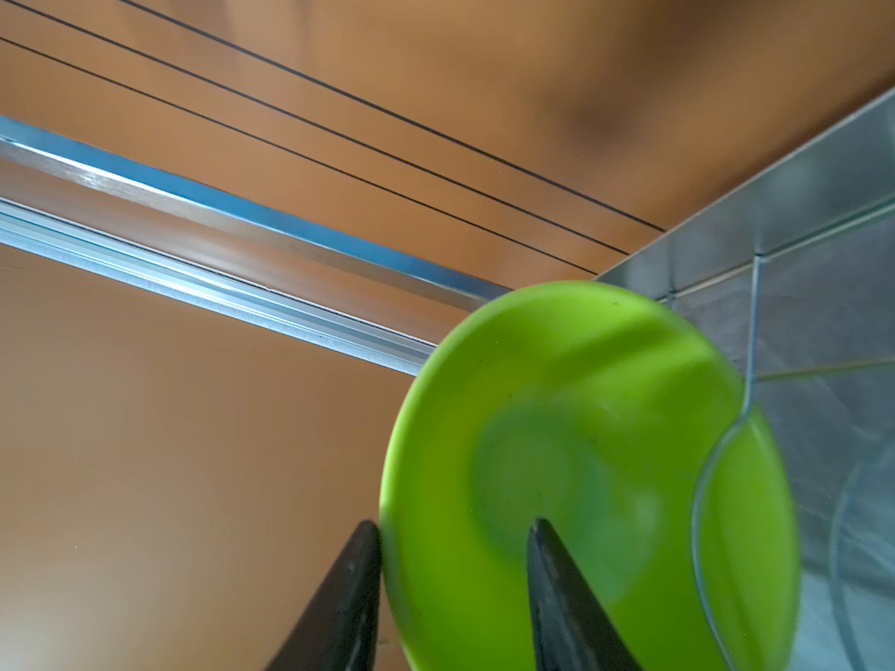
The distance from the fingertips to the dish rack at (865, 273) is 161 mm.
The lateral shift required before the jaws line up with the lime-green bowl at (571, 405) is 38 mm right.
The along-axis distance from the fingertips to the lime-green bowl works out to 48 mm.
